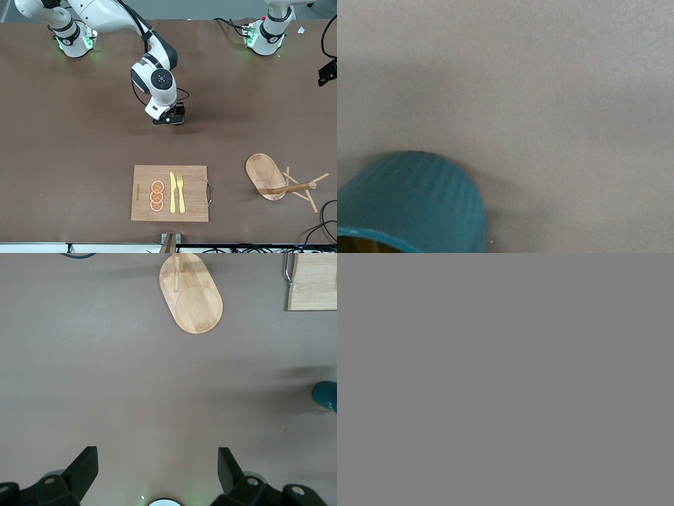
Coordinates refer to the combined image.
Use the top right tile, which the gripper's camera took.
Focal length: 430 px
Point x=518, y=206 vs the teal cup at x=421, y=204: is the first one nearer the camera? Write 1 for yes and 0 for no. Answer: 0
Point x=628, y=0 vs point x=469, y=251: is the first one nearer the camera? Write 1 for yes and 0 for no. Answer: 0
How far does point x=650, y=207 lie from the point of view of this shot, in cm? Answer: 22.1 cm
how far point x=628, y=0 from the teal cup at x=421, y=204
Answer in cm. Answer: 13.2 cm
I want to know how far point x=649, y=1 is from the camera. Answer in cm. Answer: 20.3 cm
